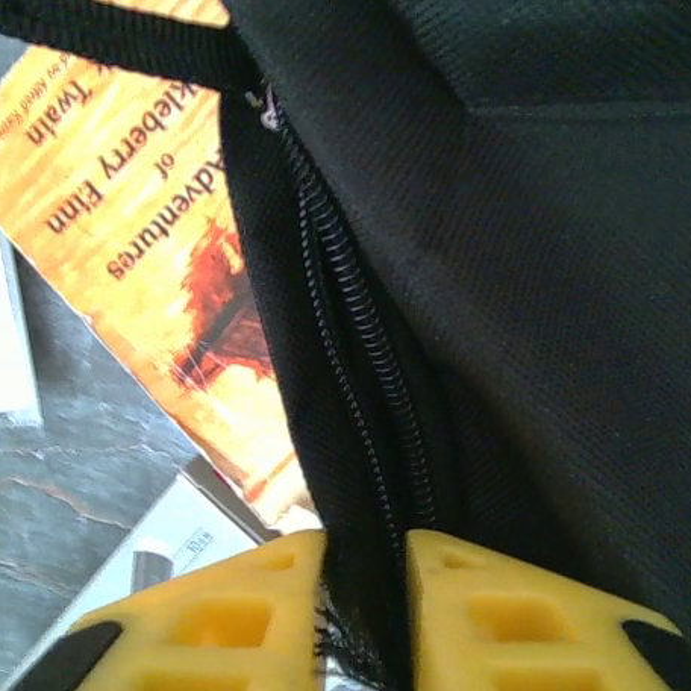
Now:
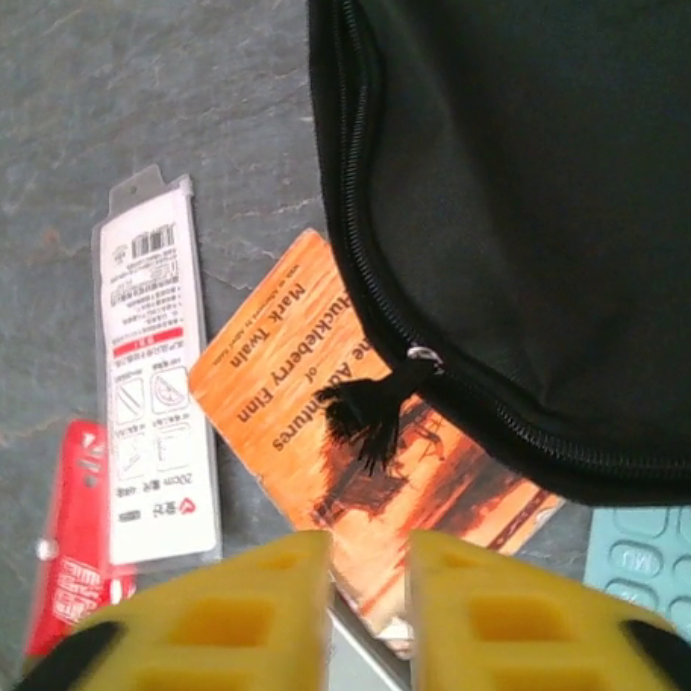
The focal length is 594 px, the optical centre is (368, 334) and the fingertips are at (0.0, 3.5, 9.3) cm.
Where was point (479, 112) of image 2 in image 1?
out of view
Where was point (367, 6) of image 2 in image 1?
out of view
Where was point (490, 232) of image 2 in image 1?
out of view
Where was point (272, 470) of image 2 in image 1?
[108, 307]
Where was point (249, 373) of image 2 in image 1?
[60, 156]
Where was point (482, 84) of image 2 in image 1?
out of view
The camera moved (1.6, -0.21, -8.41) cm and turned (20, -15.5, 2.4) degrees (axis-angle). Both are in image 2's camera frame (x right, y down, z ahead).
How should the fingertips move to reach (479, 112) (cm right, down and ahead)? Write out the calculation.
In image 1: out of view, so can't triangulate
Depth by eye ≈ 18.1 cm
Right of the camera = (x − centre x) × depth ÷ focal length = (479 − 368) × 18.1 ÷ 594 = 3.4 cm
Down from the camera = (y − centre y) × depth ÷ focal length = (112 − 334) × 18.1 ÷ 594 = -6.8 cm
From the fingertips = (right, down, depth) − fingertips = (3.4, -6.8, 18.1) − (0.0, 3.5, 9.3) = (3.4, -10.3, 8.8) cm
Is that point where the fingertips would close? no
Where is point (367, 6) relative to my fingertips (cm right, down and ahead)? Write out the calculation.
In image 1: out of view, so can't triangulate
Depth by eye ≈ 19.8 cm
Right of the camera = (x − centre x) × depth ÷ focal length = (367 − 368) × 19.8 ÷ 594 = 0.0 cm
Down from the camera = (y − centre y) × depth ÷ focal length = (6 − 334) × 19.8 ÷ 594 = -10.9 cm
From the fingertips = (right, down, depth) − fingertips = (0.0, -10.9, 19.8) − (0.0, 3.5, 9.3) = (0.0, -14.4, 10.5) cm
Is that point where the fingertips would close? no
